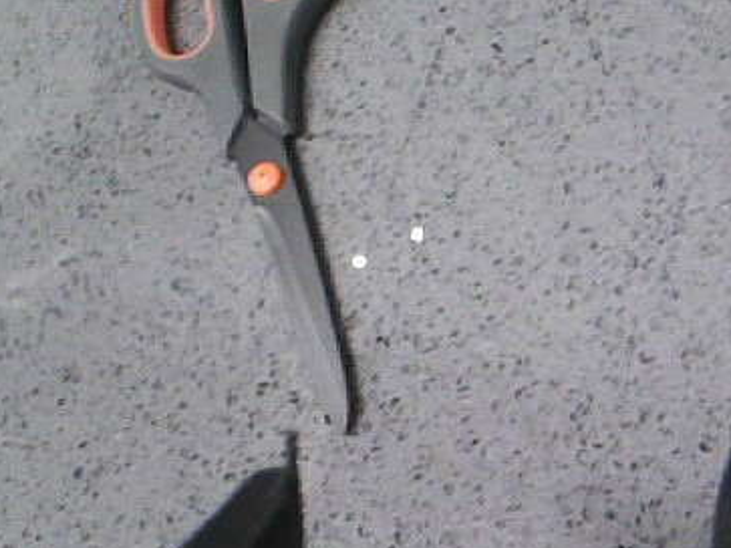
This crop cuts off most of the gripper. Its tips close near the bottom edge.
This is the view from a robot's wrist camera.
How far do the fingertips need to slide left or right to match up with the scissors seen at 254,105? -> 7.5cm to the left.
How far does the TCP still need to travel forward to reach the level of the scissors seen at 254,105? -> 19.7cm.
